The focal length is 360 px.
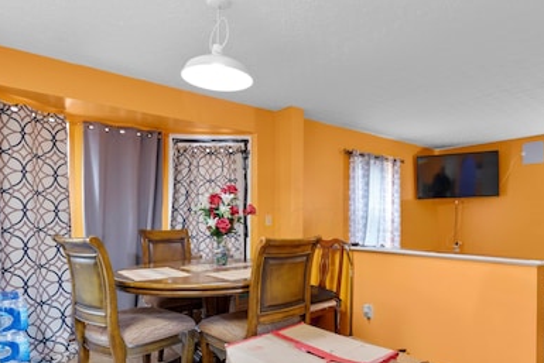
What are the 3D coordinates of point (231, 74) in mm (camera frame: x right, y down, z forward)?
(-199, -575, 2083)

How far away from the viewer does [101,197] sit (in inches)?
137

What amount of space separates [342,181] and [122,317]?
305cm

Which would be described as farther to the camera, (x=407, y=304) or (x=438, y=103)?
(x=438, y=103)

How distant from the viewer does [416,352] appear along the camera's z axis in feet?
7.98

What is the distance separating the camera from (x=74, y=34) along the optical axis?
8.86 feet

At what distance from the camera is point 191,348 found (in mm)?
2197

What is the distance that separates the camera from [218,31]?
2498 mm

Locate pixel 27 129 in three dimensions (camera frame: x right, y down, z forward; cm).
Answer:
(-186, -38, 318)

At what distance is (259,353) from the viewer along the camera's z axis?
5.20 feet

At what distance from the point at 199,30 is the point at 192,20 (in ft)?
0.36

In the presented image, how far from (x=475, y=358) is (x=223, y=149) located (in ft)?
10.1

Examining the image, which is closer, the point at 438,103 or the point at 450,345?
the point at 450,345

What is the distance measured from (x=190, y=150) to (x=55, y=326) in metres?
1.97

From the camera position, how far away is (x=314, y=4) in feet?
7.00

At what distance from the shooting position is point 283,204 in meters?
3.91

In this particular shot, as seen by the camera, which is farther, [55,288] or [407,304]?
[55,288]

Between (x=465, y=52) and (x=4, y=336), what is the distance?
372 cm

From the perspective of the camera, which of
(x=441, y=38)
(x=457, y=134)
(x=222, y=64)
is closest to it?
(x=222, y=64)

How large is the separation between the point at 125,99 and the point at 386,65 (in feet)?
7.18

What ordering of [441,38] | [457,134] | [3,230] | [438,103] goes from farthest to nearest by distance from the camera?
[457,134], [438,103], [3,230], [441,38]

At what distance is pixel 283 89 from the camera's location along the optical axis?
11.3 feet

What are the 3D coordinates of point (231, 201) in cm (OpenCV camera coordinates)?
(-28, 16, 273)
